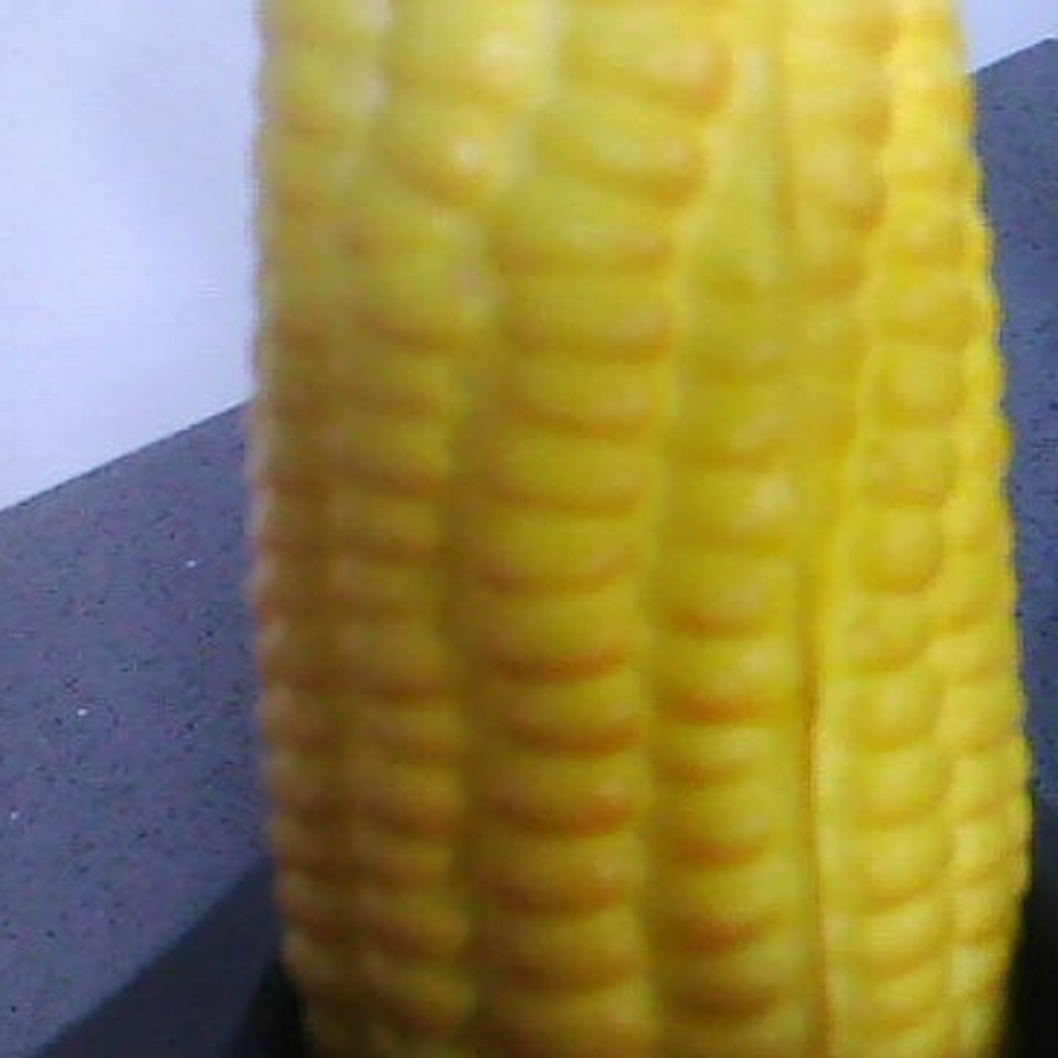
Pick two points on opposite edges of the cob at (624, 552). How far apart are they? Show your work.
Actual size ≈ 4.6 cm
Opposite edges: (255, 561), (1008, 544)
Apparent size = √((1008 - 255)² + (561 - 544)²) = 753 px
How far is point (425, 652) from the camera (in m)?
0.078
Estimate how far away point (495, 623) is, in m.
0.076
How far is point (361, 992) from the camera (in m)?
0.084
